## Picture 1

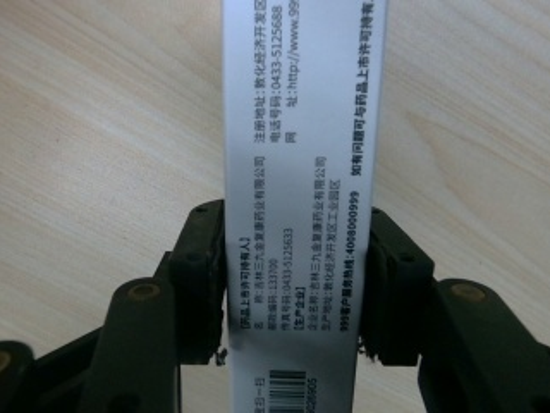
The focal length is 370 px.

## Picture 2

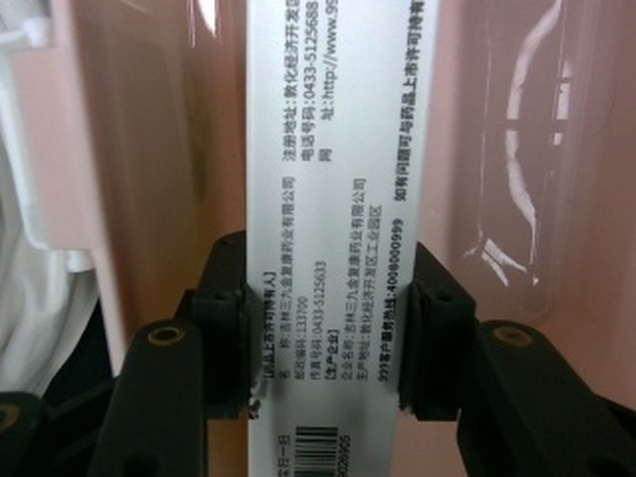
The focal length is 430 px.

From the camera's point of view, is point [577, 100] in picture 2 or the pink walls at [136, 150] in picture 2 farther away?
point [577, 100] in picture 2

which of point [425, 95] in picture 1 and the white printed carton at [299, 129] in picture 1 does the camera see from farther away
point [425, 95] in picture 1

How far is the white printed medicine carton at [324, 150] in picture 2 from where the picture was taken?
0.074 metres

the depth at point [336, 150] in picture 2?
0.075 metres

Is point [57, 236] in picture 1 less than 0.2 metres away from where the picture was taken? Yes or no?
yes

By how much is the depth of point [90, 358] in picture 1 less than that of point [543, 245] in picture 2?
0.141 metres

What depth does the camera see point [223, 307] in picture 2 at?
0.074 metres

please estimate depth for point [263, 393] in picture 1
0.091 metres

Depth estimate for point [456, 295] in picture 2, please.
0.079 metres

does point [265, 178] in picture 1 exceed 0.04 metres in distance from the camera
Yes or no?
yes

